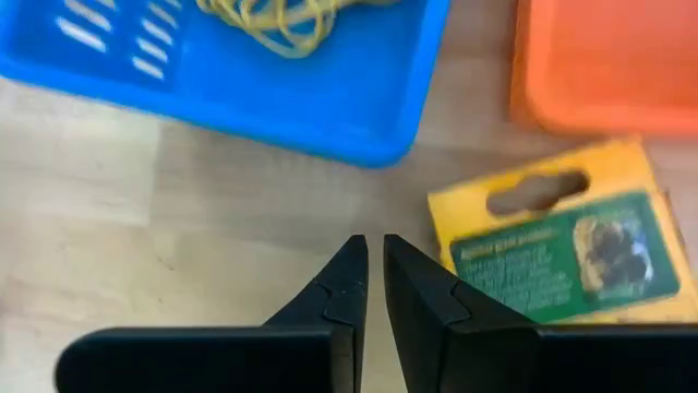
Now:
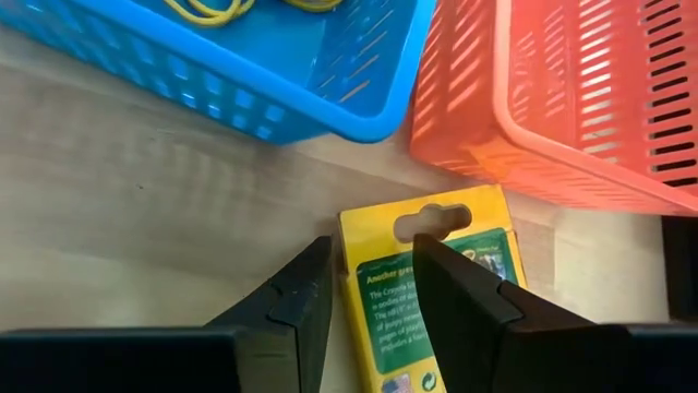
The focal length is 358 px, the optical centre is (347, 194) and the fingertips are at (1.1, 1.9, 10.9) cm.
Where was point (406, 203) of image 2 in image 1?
[501, 177]
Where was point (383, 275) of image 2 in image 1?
[477, 250]
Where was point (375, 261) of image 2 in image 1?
[466, 238]
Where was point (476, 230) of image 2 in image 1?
[597, 196]
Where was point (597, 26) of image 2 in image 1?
out of view
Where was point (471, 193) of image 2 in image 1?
[589, 154]
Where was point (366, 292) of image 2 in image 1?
[461, 267]
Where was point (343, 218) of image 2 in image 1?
[430, 200]
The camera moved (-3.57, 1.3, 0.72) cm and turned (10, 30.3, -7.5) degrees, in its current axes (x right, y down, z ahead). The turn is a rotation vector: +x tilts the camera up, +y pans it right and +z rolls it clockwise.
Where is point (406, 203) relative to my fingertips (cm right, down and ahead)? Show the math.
In image 1: (501, 177)
Lens distortion: small
Corrected for the turn = (501, 177) rotated by (-10, -30.3, 7.5) degrees = (300, 247)
Parallax in x = 300 − 406 = -106 px
Pixels from centre = 300 − 347 = -47 px
Depth = (focal length × move right − pixels from centre × move ahead) ÷ parallax = (358 × (-3.57) − (-47) × 0.72) ÷ (-106) = (-1278.06 − (-33.84)) ÷ (-106) = -1244.22 ÷ (-106) = 11.7 cm
Right of the camera = (x − centre x) × depth ÷ focal length = (406 − 347) × 11.7 ÷ 358 = 1.9 cm
Down from the camera = (y − centre y) × depth ÷ focal length = (203 − 194) × 11.7 ÷ 358 = 0.3 cm
From the fingertips = (right, down, depth) − fingertips = (1.9, 0.3, 11.7) − (1.1, 1.9, 10.9) = (0.8, -1.6, 0.8) cm
Between the fingers? maybe
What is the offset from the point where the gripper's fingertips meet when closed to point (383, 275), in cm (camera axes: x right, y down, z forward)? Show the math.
In image 1: (477, 250)
Lens distortion: small
Corrected for the turn = (477, 250) rotated by (-10, -30.3, 7.5) degrees = (270, 318)
Parallax in x = 270 − 383 = -113 px
Pixels from centre = 270 − 347 = -77 px
Depth = (focal length × move right − pixels from centre × move ahead) ÷ parallax = (358 × (-3.57) − (-77) × 0.72) ÷ (-113) = (-1278.06 − (-55.44)) ÷ (-113) = -1222.62 ÷ (-113) = 10.8 cm
Right of the camera = (x − centre x) × depth ÷ focal length = (383 − 347) × 10.8 ÷ 358 = 1.1 cm
Down from the camera = (y − centre y) × depth ÷ focal length = (275 − 194) × 10.8 ÷ 358 = 2.4 cm
From the fingertips = (right, down, depth) − fingertips = (1.1, 2.4, 10.8) − (1.1, 1.9, 10.9) = (0.0, 0.5, -0.1) cm
Between the fingers? yes
